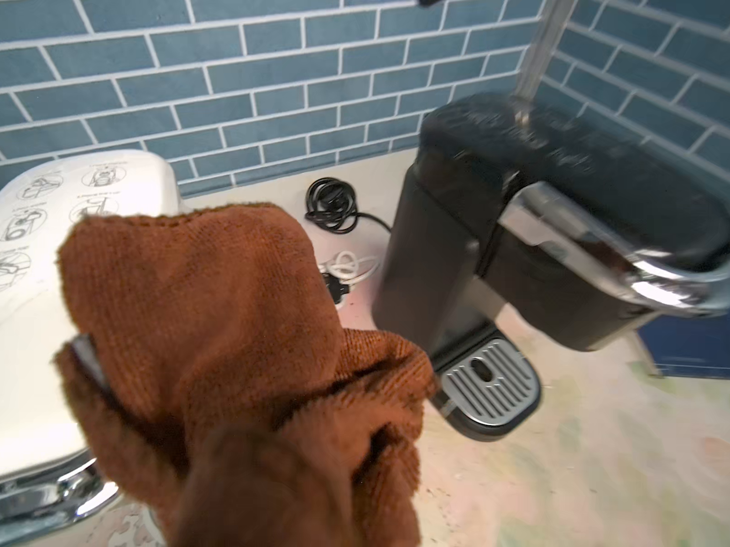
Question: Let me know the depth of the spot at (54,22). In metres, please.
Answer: 0.333 metres

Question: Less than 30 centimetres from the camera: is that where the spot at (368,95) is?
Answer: no

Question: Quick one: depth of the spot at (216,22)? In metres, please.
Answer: 0.417 metres

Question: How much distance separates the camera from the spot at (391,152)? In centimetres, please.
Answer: 71.2 centimetres

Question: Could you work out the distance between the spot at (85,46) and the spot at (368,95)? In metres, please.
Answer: 0.425 metres

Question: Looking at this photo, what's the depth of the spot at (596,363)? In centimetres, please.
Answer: 39.9 centimetres

